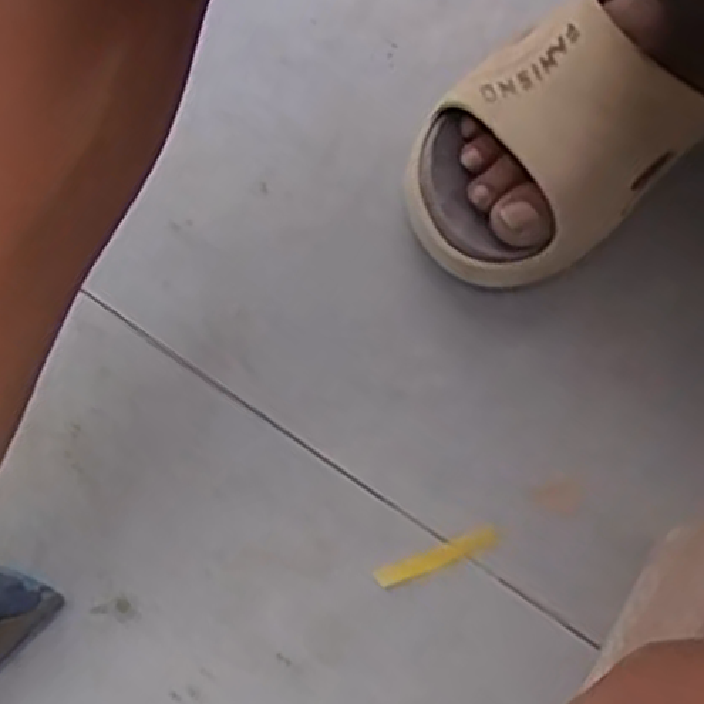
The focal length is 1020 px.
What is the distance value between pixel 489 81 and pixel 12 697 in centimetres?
37.1

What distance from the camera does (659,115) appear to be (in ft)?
1.62

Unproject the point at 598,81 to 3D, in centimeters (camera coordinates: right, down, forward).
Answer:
(11.9, -13.1, 49.9)

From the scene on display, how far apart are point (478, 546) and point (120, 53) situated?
27.0 centimetres

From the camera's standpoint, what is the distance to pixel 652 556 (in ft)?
1.55

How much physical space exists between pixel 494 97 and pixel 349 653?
0.28 m

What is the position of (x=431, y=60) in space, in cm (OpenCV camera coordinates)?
(4.5, -16.7, 58.7)

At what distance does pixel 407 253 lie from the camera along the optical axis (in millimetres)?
528

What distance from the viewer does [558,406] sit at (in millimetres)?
501

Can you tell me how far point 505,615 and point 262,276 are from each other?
0.21 m

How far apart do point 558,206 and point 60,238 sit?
25.0 centimetres

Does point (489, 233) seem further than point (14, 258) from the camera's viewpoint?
Yes

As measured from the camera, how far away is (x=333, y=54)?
586mm

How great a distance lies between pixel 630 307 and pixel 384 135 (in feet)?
0.53

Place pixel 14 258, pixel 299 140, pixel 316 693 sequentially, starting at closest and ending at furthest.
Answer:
pixel 14 258 → pixel 316 693 → pixel 299 140

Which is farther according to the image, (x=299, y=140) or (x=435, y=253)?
(x=299, y=140)

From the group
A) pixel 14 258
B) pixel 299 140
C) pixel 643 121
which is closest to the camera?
pixel 14 258

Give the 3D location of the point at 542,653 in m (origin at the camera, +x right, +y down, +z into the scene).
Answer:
(0.086, 0.136, 0.461)

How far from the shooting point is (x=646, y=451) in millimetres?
499

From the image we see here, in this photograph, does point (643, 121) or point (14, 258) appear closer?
point (14, 258)

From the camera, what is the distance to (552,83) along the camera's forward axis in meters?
0.51

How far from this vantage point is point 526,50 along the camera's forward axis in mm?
524

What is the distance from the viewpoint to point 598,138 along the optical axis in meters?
0.49
